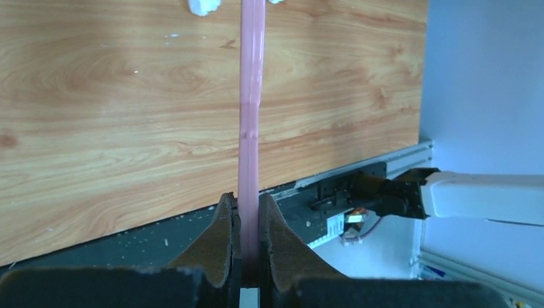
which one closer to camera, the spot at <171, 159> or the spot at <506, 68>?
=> the spot at <171, 159>
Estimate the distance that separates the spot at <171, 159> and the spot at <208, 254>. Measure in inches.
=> around 13.4 inches
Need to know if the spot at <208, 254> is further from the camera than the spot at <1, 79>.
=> no
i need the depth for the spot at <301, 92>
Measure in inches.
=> around 20.9 inches
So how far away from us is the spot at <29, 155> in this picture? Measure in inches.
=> around 12.1 inches
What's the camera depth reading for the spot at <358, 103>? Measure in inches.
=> around 24.8 inches
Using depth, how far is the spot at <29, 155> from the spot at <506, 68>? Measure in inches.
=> around 32.4 inches
